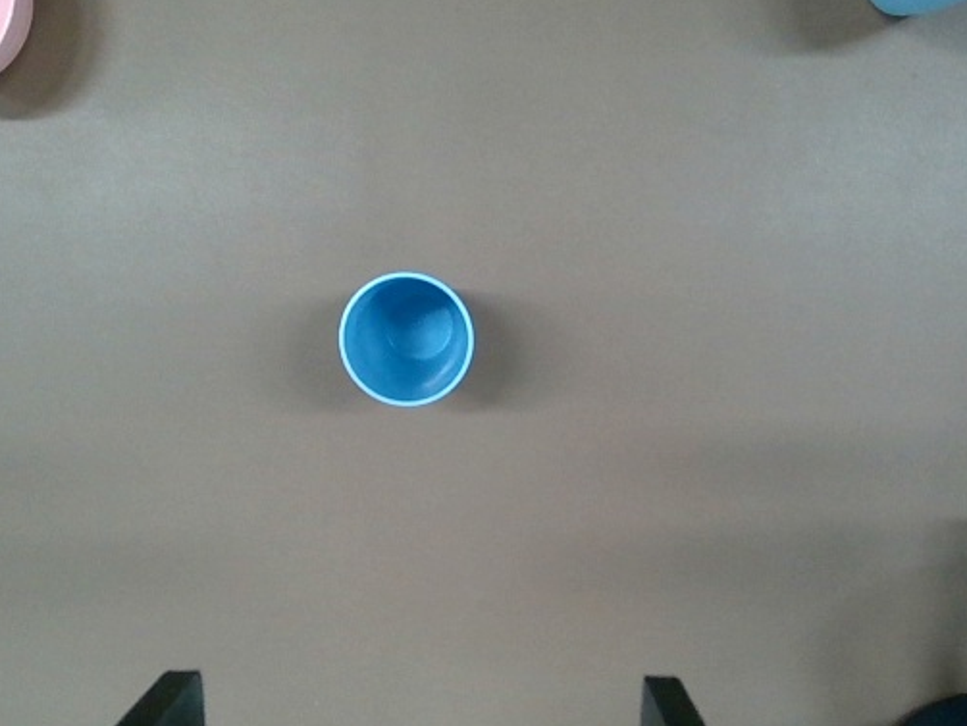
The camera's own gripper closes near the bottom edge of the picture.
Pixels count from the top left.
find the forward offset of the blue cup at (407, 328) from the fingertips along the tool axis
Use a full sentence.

Ignoring sideways offset, the blue cup at (407, 328) is ahead of the fingertips along the gripper's pointing direction by 38.6 cm.

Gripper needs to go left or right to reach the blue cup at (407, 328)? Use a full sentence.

The side of the gripper that the blue cup at (407, 328) is on is the left.

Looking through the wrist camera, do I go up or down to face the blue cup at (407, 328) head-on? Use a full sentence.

To point straight at the blue cup at (407, 328), the robot's hand shifts in its camera picture up.

